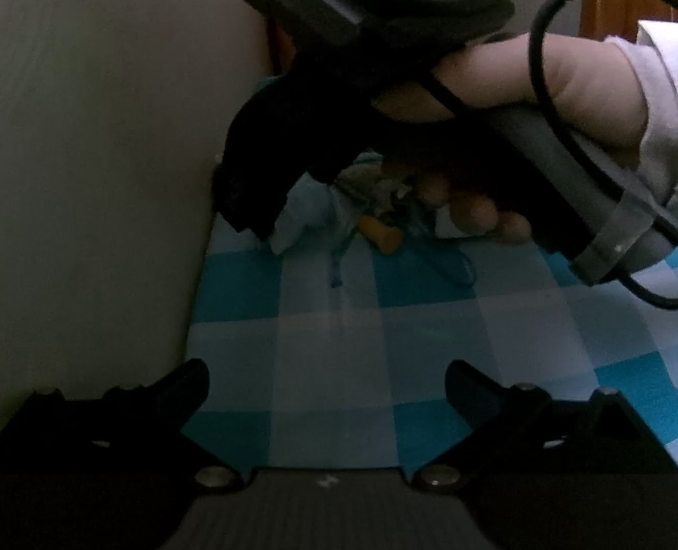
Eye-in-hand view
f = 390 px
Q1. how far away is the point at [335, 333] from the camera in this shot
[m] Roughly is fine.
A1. 0.20 m.

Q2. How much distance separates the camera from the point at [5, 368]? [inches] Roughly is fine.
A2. 3 in.

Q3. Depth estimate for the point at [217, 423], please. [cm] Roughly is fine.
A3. 16 cm.

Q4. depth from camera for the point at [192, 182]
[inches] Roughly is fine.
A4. 9 in.

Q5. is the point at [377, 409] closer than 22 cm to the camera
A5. Yes.

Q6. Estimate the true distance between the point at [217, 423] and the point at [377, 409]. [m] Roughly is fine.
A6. 0.08 m.

